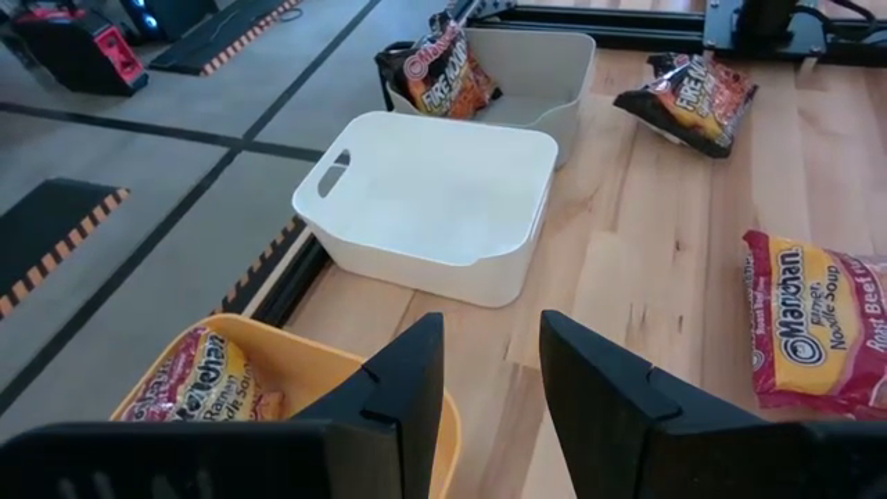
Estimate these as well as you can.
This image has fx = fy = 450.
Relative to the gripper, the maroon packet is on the right.
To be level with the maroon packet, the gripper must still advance 0.167 m.
